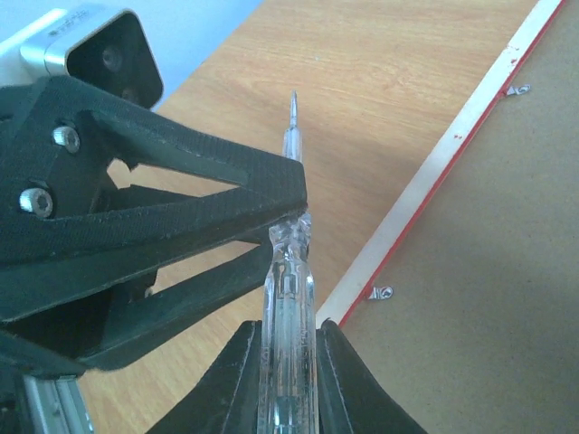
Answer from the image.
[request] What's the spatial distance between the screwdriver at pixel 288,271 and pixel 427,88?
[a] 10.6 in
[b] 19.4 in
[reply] a
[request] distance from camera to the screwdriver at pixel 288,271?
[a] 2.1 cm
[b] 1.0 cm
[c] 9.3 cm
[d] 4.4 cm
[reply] c
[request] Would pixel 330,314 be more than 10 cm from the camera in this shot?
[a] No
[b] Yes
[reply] b
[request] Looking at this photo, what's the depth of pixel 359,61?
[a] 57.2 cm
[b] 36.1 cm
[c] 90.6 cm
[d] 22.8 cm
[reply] b
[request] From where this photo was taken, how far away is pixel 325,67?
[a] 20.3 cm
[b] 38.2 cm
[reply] b
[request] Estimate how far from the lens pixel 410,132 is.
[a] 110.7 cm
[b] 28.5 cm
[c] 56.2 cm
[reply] b
